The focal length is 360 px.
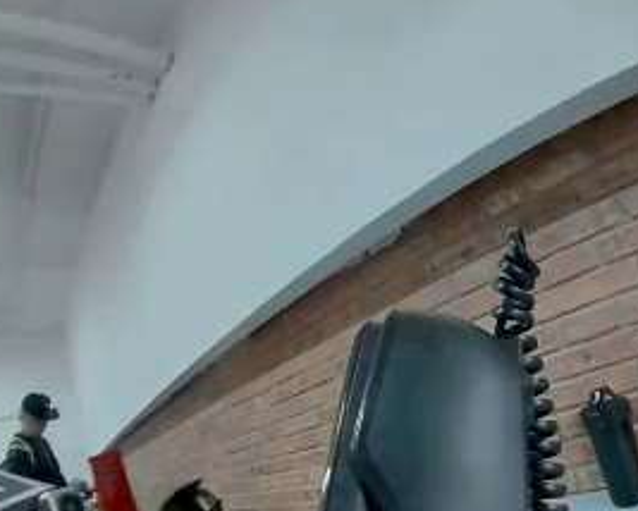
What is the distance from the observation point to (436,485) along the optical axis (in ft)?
0.272

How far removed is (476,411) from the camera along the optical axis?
9.2 cm

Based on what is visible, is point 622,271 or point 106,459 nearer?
point 622,271

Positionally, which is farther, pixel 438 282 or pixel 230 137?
pixel 230 137

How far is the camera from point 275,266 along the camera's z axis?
96.7 cm

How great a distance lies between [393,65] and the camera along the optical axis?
739 millimetres

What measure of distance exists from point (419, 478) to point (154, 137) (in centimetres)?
198.0

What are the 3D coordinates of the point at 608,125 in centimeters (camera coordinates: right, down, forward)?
(49.5, -27.2, 53.1)

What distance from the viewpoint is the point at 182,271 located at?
1.403 m

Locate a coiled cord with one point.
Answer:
[534,373]

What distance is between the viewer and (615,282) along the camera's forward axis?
492 millimetres

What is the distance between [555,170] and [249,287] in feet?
2.695

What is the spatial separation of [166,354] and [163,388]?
18.0 cm

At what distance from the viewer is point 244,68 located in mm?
1192

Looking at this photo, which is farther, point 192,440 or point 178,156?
point 192,440

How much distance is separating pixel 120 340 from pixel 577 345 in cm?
231.5

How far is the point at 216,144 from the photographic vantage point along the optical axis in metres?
1.272

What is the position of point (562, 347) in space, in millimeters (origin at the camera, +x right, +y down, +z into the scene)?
(442, 152, 545)
